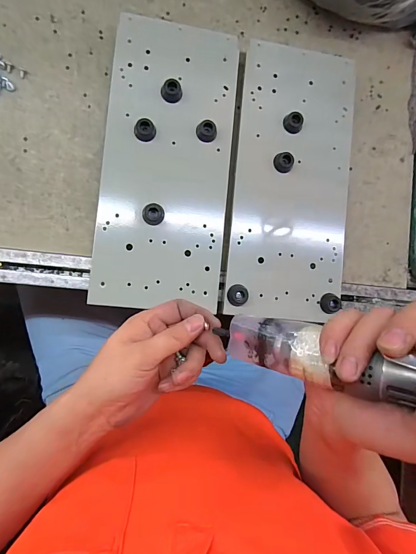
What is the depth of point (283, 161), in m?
0.408
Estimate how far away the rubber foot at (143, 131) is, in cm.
39.1
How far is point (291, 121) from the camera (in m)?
0.413
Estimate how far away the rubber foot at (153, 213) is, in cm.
39.0
